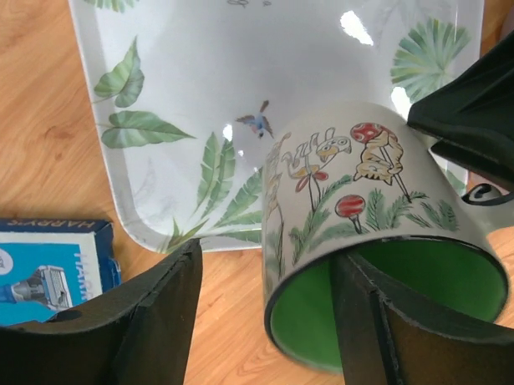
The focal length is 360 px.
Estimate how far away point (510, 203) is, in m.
0.143
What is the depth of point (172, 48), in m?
0.287
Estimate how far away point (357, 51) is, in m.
0.289
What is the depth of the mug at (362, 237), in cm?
14.8
